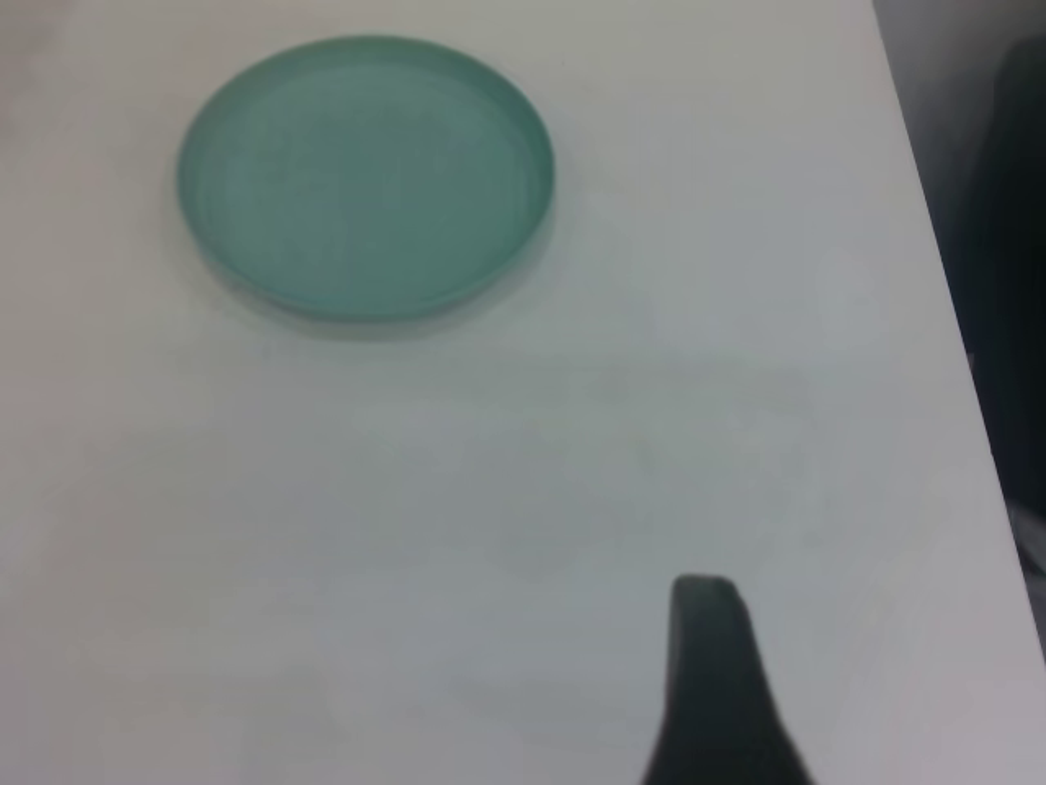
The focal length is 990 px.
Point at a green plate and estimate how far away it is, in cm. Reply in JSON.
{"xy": [365, 179], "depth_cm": 56.3}
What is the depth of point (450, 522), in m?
0.464
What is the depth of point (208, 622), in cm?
43.2
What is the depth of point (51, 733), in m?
0.405
